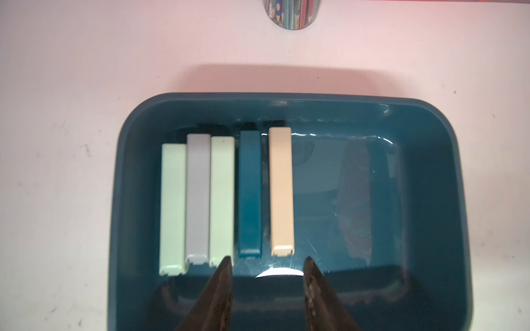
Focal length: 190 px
Input: What gripper opening do I need for the blue block? [mm] Return JSON.
Output: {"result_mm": 28}
Input: Depth to the blue block, please. [mm] Return JSON.
Output: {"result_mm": 221}
Input: Checking: how far is the storage box from my camera right now? [mm] Return JSON.
Output: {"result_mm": 194}
